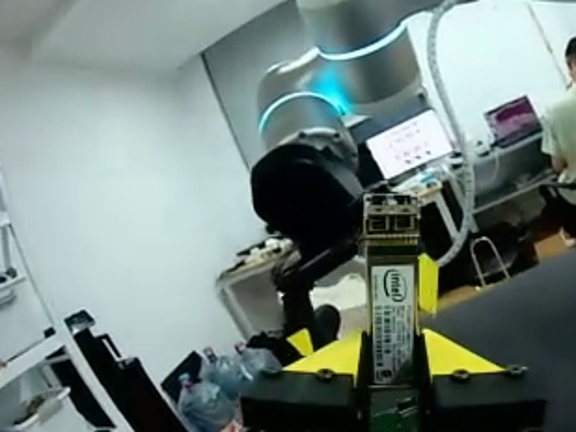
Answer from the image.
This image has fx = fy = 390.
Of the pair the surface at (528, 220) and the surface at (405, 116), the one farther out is the surface at (405, 116).
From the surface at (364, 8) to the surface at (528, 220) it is 8.8 feet.
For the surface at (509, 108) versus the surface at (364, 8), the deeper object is the surface at (509, 108).
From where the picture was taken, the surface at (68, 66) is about 7.7 feet away.
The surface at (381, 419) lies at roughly 0.8 feet from the camera.
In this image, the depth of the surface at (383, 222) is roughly 0.3 feet.
